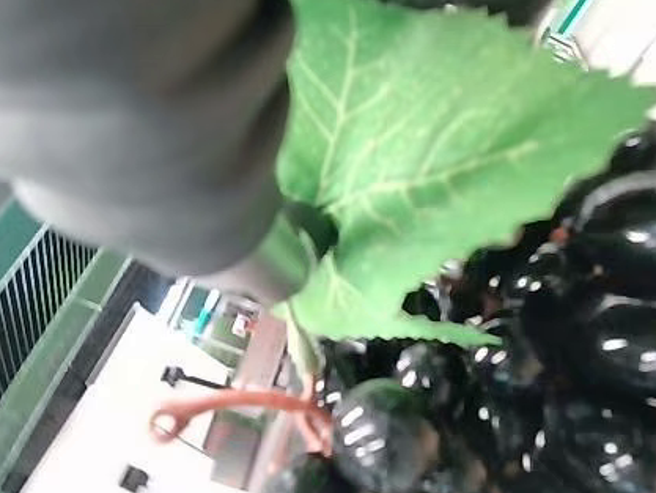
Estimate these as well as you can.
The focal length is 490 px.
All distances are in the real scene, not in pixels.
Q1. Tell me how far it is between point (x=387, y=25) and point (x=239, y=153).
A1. 4.1 cm

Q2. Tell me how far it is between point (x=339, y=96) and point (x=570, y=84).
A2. 3.9 cm

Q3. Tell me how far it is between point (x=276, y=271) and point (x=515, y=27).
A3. 6.0 cm

